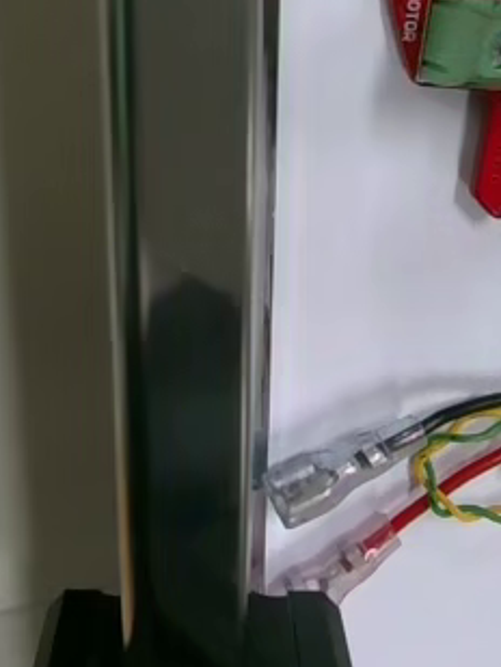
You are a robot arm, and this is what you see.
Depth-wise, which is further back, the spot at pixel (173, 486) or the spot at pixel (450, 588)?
The spot at pixel (450, 588)

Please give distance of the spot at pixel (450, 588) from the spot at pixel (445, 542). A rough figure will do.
1 cm

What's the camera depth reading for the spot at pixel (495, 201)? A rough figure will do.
13 cm

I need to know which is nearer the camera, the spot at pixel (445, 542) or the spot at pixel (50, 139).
The spot at pixel (50, 139)

